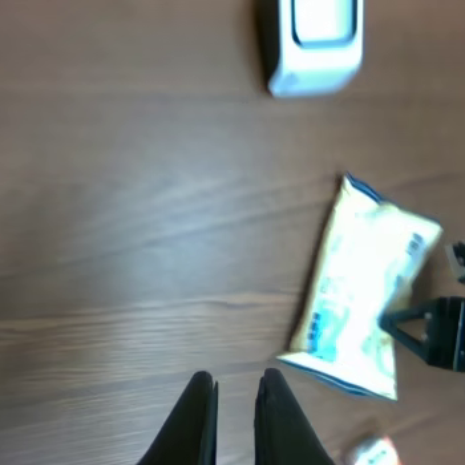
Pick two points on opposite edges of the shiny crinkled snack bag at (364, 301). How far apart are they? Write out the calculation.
Actual span ≈ 21.2 cm
Endpoints: (335, 384), (398, 207)
Apparent span = sqrt((398 - 335)^2 + (384 - 207)^2) = 188 px
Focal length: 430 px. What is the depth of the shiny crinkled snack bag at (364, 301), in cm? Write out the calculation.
Depth = focal length * actual span / apparent span = 430 * 21.2 / 188 = 48.5 cm
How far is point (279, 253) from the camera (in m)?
0.467
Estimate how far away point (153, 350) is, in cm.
42.7
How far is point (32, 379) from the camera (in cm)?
39.7
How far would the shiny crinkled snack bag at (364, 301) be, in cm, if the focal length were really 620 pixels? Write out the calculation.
Depth = focal length * actual span / apparent span = 620 * 21.2 / 188 = 69.9 cm
